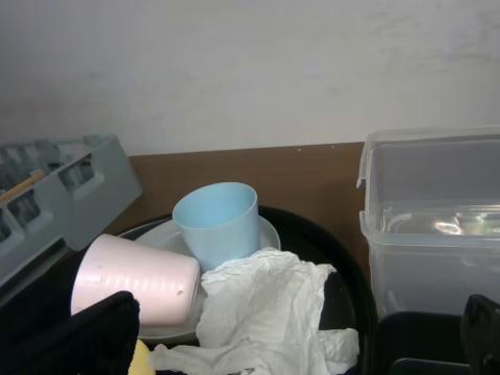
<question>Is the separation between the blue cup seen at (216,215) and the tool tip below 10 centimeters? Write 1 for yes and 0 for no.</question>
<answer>0</answer>
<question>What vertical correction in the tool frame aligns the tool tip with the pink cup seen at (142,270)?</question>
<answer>Down 11.1 centimeters.</answer>
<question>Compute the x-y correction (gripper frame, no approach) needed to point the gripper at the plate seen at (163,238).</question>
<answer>Left 16.6 centimeters, down 15.6 centimeters.</answer>
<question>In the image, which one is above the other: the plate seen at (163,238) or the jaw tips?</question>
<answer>The plate seen at (163,238).</answer>
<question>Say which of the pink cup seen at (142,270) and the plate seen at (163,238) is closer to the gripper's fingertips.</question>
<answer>The pink cup.</answer>
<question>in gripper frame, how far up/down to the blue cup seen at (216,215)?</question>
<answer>Down 10.0 centimeters.</answer>
